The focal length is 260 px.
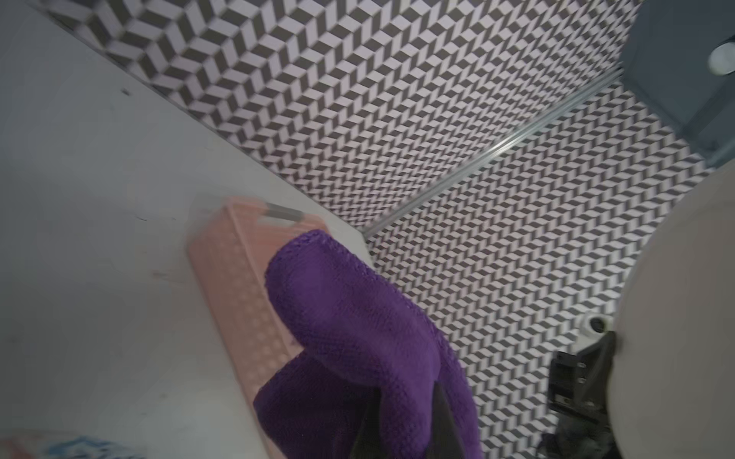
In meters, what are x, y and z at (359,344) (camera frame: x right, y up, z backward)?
(-0.005, -0.034, -0.085)

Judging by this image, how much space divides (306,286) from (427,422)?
0.171 feet

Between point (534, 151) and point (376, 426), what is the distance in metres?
0.957

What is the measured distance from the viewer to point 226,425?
272 millimetres

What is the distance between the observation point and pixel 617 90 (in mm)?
768

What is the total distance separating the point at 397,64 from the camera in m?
0.517

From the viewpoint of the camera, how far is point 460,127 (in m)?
0.741

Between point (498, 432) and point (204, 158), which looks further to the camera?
point (498, 432)

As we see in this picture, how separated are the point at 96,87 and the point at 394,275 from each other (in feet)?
2.600

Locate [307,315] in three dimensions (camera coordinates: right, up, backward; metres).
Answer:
(-0.023, -0.026, -0.088)

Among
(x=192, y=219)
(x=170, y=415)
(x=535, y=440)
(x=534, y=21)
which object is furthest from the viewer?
(x=535, y=440)

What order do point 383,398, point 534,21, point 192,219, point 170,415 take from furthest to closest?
point 534,21 → point 192,219 → point 170,415 → point 383,398

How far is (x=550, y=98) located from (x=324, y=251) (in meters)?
0.950

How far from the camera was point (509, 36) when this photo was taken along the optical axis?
21.96 inches

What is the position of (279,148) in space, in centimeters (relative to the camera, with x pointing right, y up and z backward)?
(-21.5, 18.0, -57.8)

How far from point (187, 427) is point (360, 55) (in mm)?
559

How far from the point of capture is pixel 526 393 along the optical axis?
72.6 centimetres

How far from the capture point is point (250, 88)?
0.453m

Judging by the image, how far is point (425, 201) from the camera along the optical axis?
91.8 cm

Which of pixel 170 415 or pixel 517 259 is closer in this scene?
pixel 170 415

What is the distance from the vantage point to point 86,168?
0.279 meters

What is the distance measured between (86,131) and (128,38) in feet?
0.464

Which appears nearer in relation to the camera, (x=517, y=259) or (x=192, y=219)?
(x=192, y=219)
